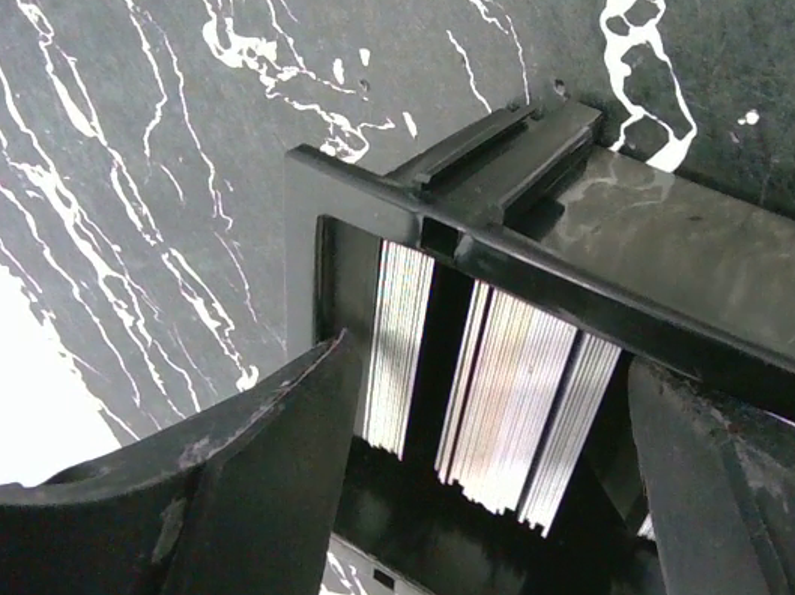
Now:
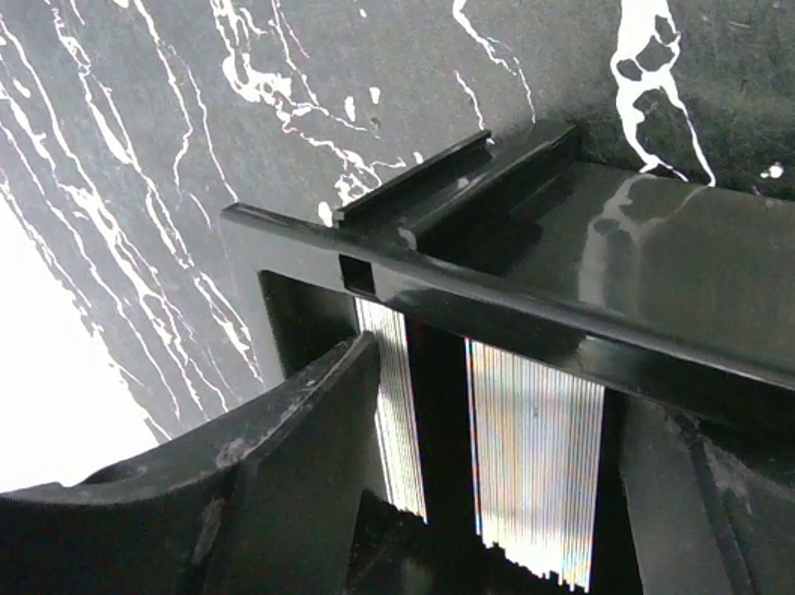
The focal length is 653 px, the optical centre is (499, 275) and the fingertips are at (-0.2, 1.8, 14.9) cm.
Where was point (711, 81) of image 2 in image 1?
[694, 35]
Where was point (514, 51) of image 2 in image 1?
[507, 10]
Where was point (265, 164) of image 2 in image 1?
[245, 131]
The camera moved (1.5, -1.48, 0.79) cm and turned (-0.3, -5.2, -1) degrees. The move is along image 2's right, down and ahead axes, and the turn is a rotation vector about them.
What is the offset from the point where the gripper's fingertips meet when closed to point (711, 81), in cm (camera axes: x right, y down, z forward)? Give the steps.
Same point in image 1: (694, 35)
Lens distortion: small
Without the rotation = (694, 35) rotated by (0.3, 5.2, 1) degrees = (765, 27)
Disparity in x = 765 - 711 = 54 px
Pixels from centre = 765 - 499 = 266 px
Depth = (focal length * move right - pixels from centre * move ahead) / disparity = (653 * 1.5 - 266 * 0.79) / 54 = (979.5 - 210.14) / 54 = 769.36 / 54 = 14.2 cm
Right of the camera = (x - centre x) * depth / focal length = (711 - 499) * 14.2 / 653 = 4.6 cm
Down from the camera = (y - centre y) * depth / focal length = (81 - 275) * 14.2 / 653 = -4.2 cm
Offset = (right, down, depth) - fingertips = (4.6, -4.2, 14.2) - (-0.2, 1.8, 14.9) = (4.8, -6.0, -0.7) cm
Between the fingers? no
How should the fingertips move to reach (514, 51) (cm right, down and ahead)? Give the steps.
Same point in image 1: (507, 10)
Lens distortion: small
Without the rotation = (507, 10) rotated by (0.3, 5.2, 1) degrees = (571, 5)
Disparity in x = 571 - 514 = 57 px
Pixels from centre = 571 - 499 = 72 px
Depth = (focal length * move right - pixels from centre * move ahead) / disparity = (653 * 1.5 - 72 * 0.79) / 57 = (979.5 - 56.88) / 57 = 922.62 / 57 = 16.2 cm
Right of the camera = (x - centre x) * depth / focal length = (514 - 499) * 16.2 / 653 = 0.4 cm
Down from the camera = (y - centre y) * depth / focal length = (51 - 275) * 16.2 / 653 = -5.6 cm
Offset = (right, down, depth) - fingertips = (0.4, -5.6, 16.2) - (-0.2, 1.8, 14.9) = (0.6, -7.4, 1.3) cm
Between the fingers? no
